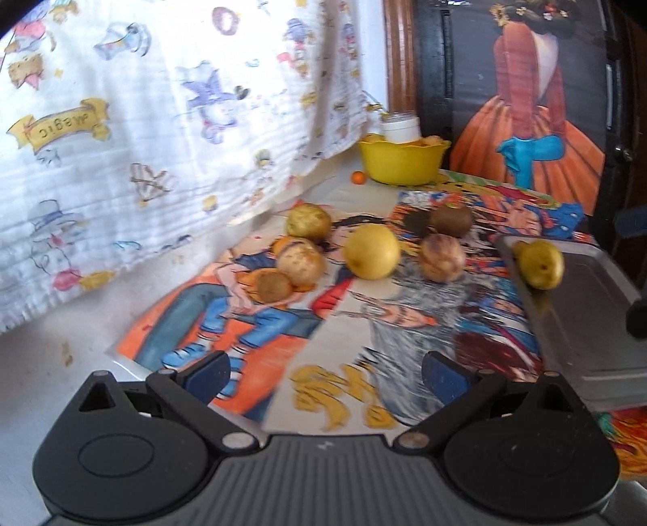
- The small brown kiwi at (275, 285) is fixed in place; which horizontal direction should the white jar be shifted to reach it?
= left
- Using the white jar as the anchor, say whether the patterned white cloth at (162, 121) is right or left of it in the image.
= left
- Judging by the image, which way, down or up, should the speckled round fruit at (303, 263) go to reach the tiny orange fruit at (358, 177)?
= up
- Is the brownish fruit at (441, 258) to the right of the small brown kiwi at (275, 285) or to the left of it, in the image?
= right
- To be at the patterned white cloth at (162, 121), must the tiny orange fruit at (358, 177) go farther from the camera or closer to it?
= closer
